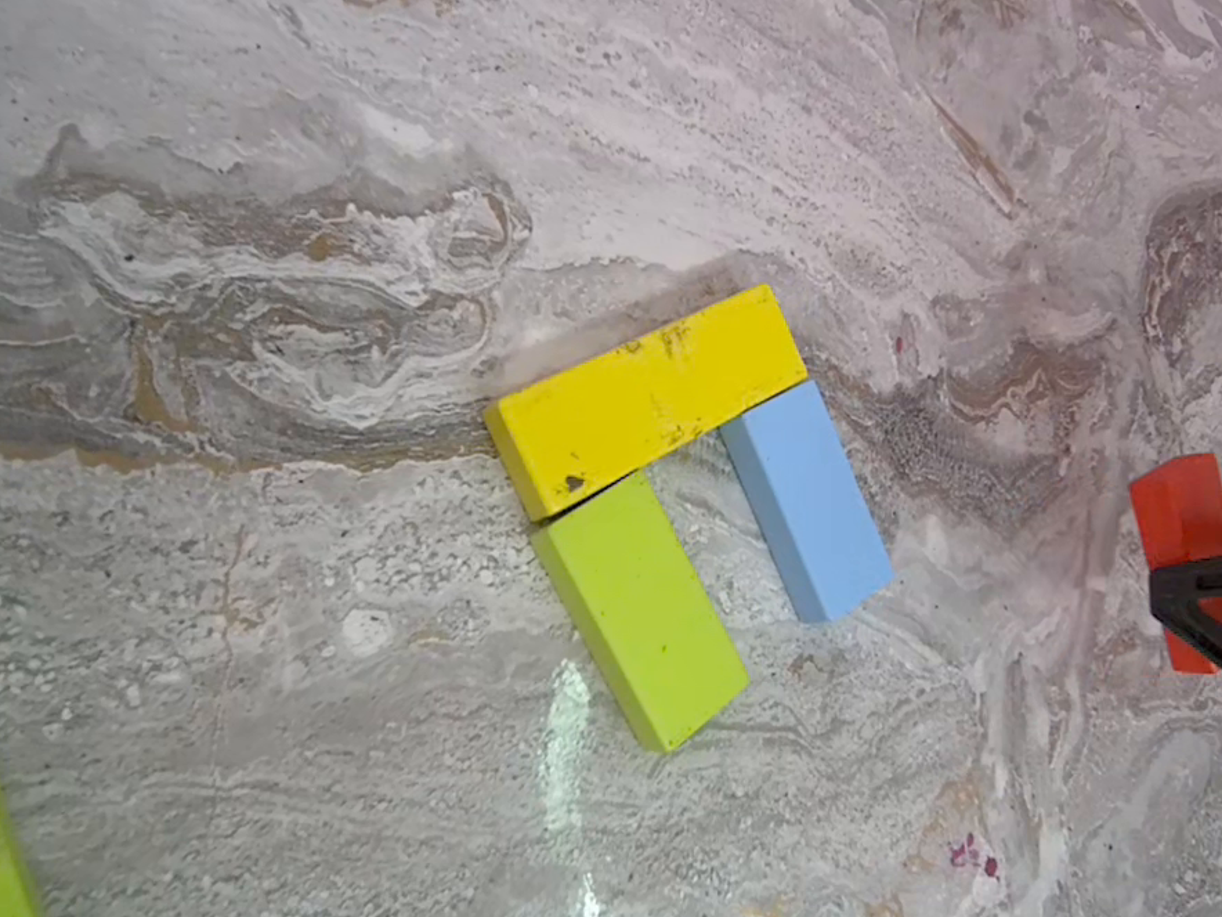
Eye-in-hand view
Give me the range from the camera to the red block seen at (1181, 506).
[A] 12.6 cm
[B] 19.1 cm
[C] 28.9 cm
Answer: [C]
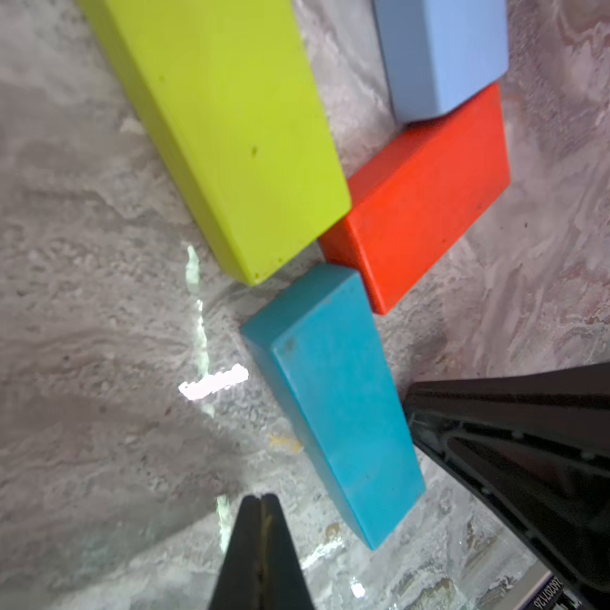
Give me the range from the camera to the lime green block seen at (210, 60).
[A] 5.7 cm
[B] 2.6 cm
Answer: [A]
